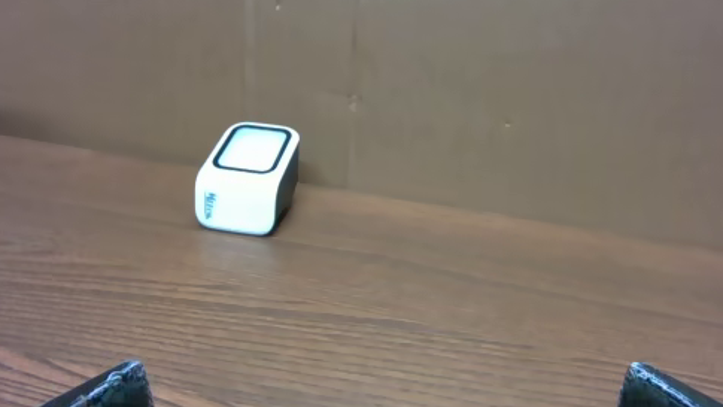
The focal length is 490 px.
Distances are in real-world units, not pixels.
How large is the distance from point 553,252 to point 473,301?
5.94 inches

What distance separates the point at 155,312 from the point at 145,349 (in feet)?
0.143

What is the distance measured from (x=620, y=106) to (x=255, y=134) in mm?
419

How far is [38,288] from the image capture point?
420 millimetres

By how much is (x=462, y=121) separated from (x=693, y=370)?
35.0 centimetres

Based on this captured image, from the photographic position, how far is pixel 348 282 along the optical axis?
456 mm

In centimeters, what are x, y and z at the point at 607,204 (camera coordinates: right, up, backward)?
(30.2, -0.2, -57.9)

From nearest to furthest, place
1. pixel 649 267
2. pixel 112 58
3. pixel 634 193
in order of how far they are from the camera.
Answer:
pixel 649 267
pixel 634 193
pixel 112 58

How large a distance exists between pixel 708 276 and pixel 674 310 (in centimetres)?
10.4

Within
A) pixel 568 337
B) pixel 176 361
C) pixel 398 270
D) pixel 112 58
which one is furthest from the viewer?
pixel 112 58

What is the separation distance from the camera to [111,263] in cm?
46.2

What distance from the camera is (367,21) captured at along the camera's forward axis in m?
0.576

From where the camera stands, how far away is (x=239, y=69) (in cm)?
64.2

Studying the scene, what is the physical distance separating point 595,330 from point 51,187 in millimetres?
630

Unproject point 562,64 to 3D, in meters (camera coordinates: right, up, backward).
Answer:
(0.227, 0.156, -0.536)

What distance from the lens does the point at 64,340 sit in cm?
36.5

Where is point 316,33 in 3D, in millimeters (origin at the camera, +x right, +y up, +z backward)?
(-54, 208, -598)

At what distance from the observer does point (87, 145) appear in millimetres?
754

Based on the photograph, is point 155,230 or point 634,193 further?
point 634,193

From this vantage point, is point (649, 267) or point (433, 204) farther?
point (433, 204)

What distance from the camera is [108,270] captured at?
45.2 centimetres

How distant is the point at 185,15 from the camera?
63.4 cm

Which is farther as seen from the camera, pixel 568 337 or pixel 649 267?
pixel 649 267
